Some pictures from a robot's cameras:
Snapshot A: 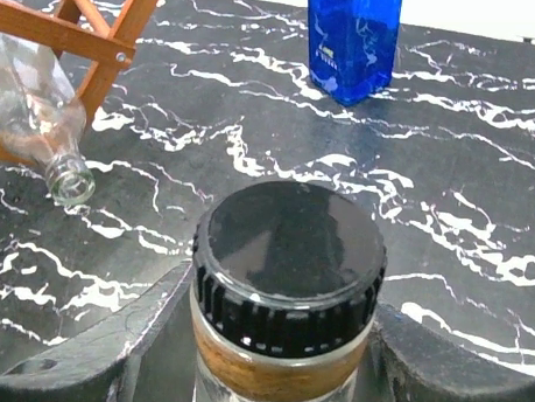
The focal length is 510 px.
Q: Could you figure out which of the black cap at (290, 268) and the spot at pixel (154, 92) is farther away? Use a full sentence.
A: Comparing the black cap at (290, 268) with the spot at pixel (154, 92), the object at greater depth is the spot at pixel (154, 92).
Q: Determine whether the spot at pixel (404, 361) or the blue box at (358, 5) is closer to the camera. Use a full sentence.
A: Between the spot at pixel (404, 361) and the blue box at (358, 5), the lens is nearest to the spot at pixel (404, 361).
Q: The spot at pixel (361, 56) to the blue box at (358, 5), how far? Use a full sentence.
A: The segment joining the spot at pixel (361, 56) and the blue box at (358, 5) has a length of 5.1 cm.
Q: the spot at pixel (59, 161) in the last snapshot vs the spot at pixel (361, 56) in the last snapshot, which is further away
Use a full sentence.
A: Of the spot at pixel (59, 161) in the last snapshot and the spot at pixel (361, 56) in the last snapshot, the one farther from the camera is the spot at pixel (361, 56) in the last snapshot.
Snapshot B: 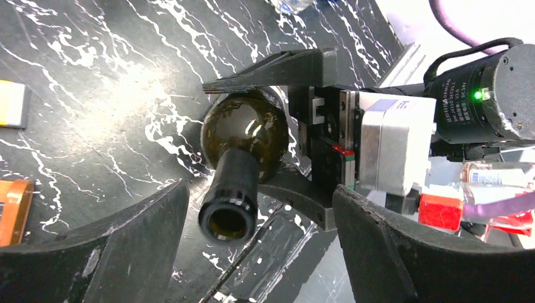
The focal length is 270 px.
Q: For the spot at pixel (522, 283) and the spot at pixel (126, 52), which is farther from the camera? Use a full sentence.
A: Of the spot at pixel (522, 283) and the spot at pixel (126, 52), the camera is farther from the spot at pixel (126, 52).
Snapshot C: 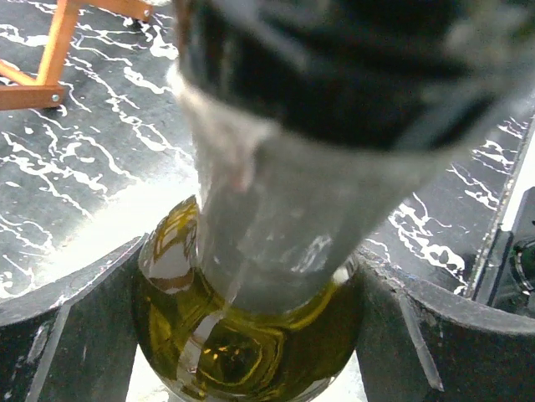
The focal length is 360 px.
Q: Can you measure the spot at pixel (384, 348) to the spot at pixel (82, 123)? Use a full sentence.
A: In the real scene, the spot at pixel (384, 348) and the spot at pixel (82, 123) are separated by 36.0 cm, point to point.
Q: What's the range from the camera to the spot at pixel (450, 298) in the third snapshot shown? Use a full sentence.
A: The estimated depth of the spot at pixel (450, 298) in the third snapshot shown from the camera is 9.0 cm.
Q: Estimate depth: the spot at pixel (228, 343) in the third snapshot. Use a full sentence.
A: The camera sees the spot at pixel (228, 343) in the third snapshot at a depth of 9.7 cm.
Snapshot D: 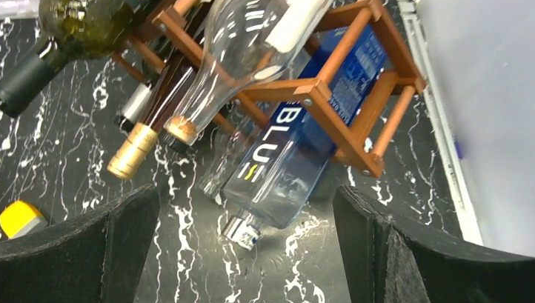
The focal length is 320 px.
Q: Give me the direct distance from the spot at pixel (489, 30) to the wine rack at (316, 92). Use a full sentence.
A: As the crow flies, the spot at pixel (489, 30) to the wine rack at (316, 92) is 35.0 cm.
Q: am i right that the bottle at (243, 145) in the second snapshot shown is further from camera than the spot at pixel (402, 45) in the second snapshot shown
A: Nope.
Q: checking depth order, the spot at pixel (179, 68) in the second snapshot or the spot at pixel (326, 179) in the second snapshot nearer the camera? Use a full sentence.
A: From the camera's viewpoint, the closer of the spot at pixel (179, 68) in the second snapshot and the spot at pixel (326, 179) in the second snapshot is the spot at pixel (326, 179) in the second snapshot.
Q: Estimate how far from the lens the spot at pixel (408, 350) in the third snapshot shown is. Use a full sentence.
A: The depth of the spot at pixel (408, 350) in the third snapshot shown is 9.2 cm.
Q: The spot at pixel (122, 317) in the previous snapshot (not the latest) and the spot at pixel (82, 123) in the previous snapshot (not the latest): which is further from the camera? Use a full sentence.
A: When the spot at pixel (122, 317) in the previous snapshot (not the latest) and the spot at pixel (82, 123) in the previous snapshot (not the latest) are compared by camera distance, the farther is the spot at pixel (82, 123) in the previous snapshot (not the latest).
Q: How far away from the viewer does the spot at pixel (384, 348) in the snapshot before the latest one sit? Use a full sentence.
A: The distance from the camera to the spot at pixel (384, 348) in the snapshot before the latest one is 10.7 cm.
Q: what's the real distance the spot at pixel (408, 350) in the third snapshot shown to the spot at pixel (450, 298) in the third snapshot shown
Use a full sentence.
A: The spot at pixel (450, 298) in the third snapshot shown lies at a distance from the spot at pixel (408, 350) in the third snapshot shown of about 1.7 cm.
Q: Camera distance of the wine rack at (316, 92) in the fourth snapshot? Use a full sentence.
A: The estimated depth of the wine rack at (316, 92) in the fourth snapshot from the camera is 26.4 cm.
